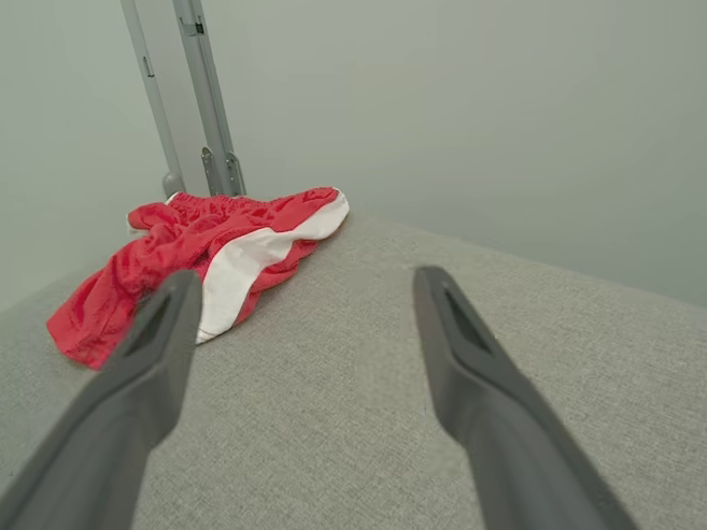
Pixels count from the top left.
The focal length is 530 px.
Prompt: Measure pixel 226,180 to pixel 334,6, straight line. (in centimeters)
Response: About 47.4cm.

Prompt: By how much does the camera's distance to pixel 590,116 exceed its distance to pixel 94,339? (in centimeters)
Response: About 27.6cm.

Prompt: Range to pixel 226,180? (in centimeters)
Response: About 111.5cm.

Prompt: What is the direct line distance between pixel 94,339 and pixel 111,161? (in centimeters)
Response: About 60.0cm.

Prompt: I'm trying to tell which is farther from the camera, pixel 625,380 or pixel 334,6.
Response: Pixel 334,6.

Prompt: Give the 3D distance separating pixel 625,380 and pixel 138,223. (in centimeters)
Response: About 42.2cm.

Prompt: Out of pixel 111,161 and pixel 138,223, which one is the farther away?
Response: Pixel 111,161.

